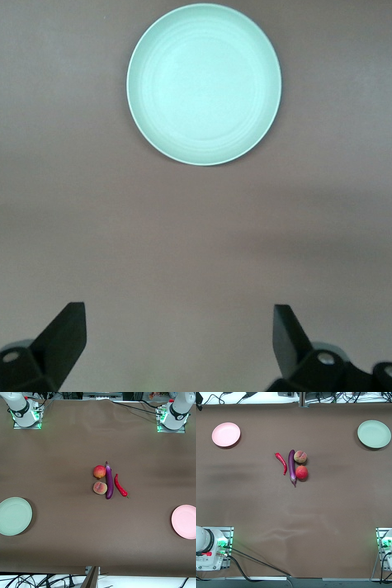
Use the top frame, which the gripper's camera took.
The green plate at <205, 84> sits 49 centimetres from the camera.
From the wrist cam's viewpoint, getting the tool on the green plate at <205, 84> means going up.
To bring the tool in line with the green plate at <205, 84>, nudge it right.
